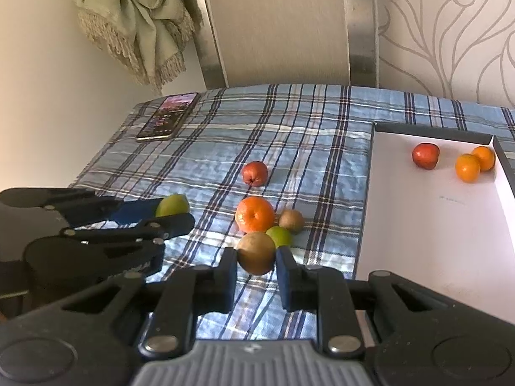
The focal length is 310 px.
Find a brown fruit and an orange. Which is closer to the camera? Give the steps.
Brown fruit: at (257, 246), depth ≈ 13.1 cm
Orange: at (254, 214), depth ≈ 30.6 cm
Compare the depths: 13.1 < 30.6
Closer: brown fruit
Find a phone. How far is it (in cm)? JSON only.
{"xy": [175, 108], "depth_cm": 58.7}
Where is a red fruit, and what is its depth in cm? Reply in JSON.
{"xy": [425, 155], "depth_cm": 33.1}
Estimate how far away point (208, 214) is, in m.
0.36
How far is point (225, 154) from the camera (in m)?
0.45
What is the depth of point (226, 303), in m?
0.09
